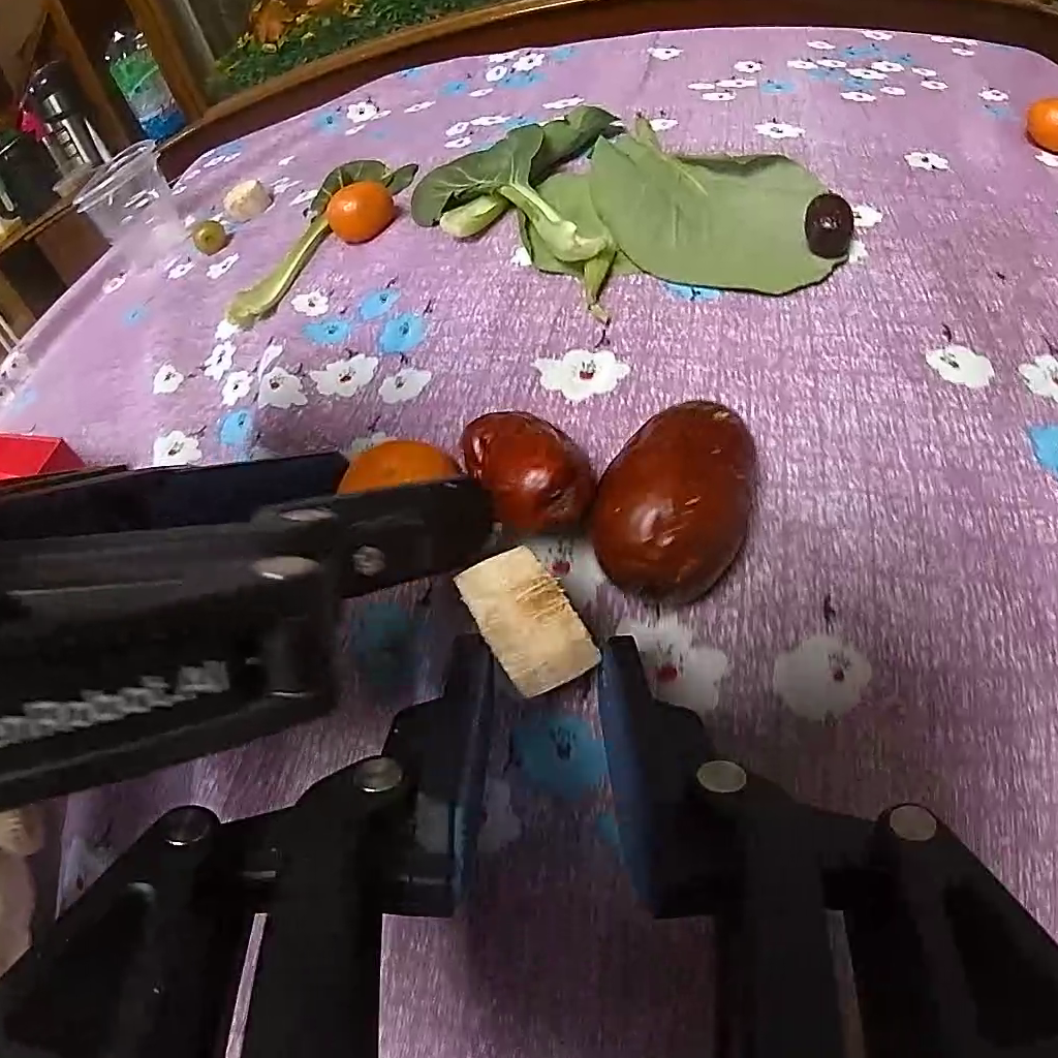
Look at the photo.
the dark brown fruit near x=677, y=496 width (real): 0.032 m
